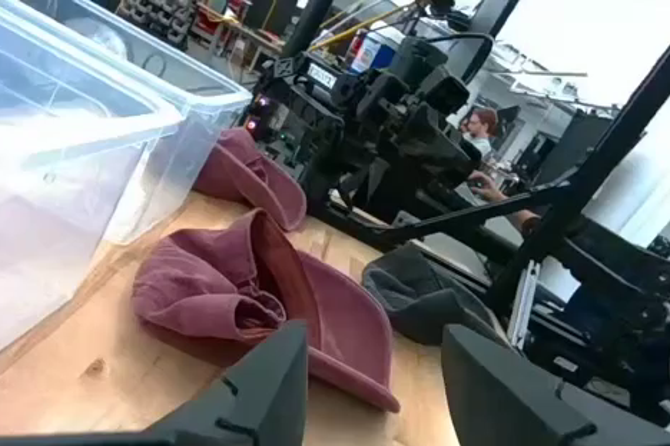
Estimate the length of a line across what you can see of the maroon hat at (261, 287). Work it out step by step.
True size: about 22.1 cm
Opposite edges: (155, 249), (392, 335)
Size in the image = sqrt((392 - 155)^2 + (335 - 249)^2) = 252 px
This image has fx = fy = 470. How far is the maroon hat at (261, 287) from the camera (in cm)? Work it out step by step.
Distance = focal length * true size / size in the image = 470 * 22.1 / 252 = 41.2 cm
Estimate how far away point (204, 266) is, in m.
0.376
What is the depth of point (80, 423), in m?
0.246
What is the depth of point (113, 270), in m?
0.367
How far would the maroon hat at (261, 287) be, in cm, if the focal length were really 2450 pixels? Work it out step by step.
Distance = focal length * true size / size in the image = 2450 * 22.1 / 252 = 214.9 cm
